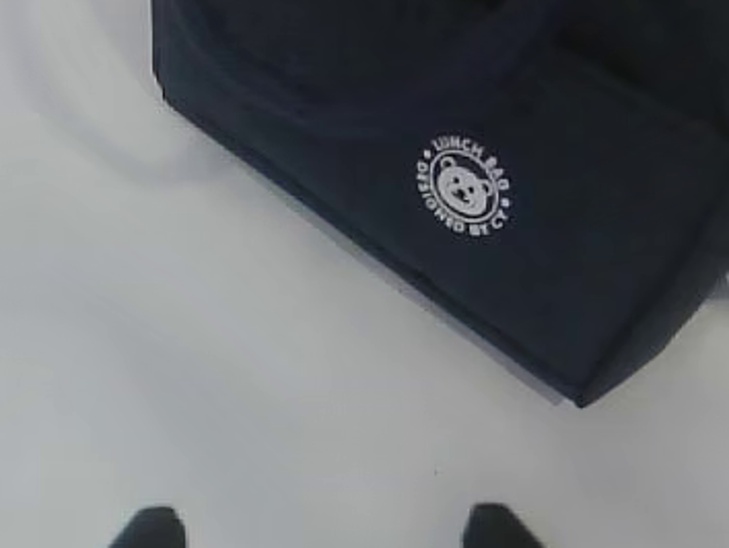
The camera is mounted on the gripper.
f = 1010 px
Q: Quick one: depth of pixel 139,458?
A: approx. 13.1 in
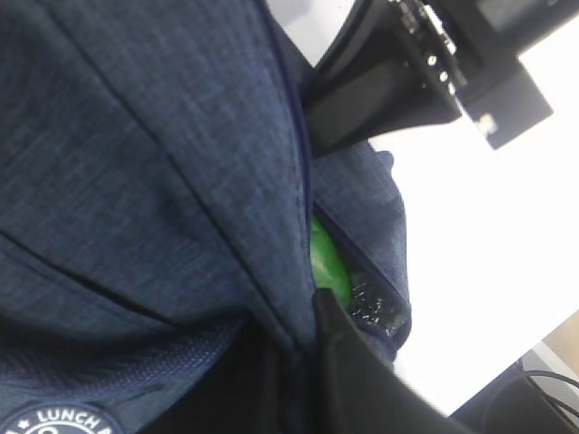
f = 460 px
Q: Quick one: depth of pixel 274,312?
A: approx. 3.7 in
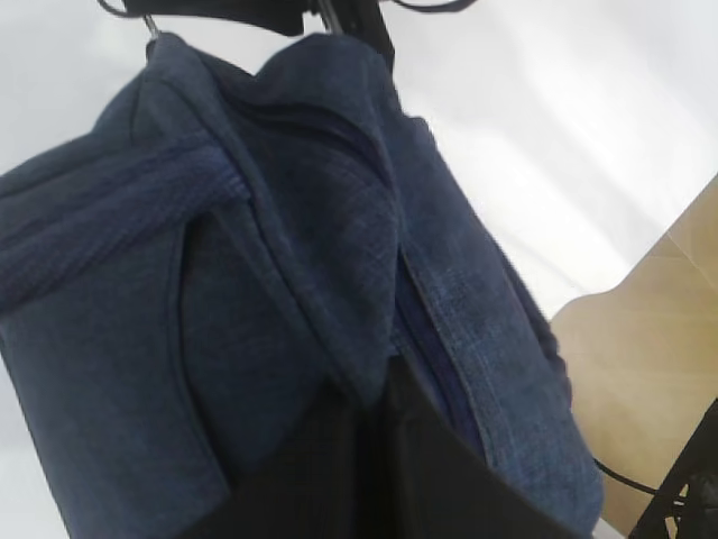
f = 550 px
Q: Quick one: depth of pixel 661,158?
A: approx. 22.1 in
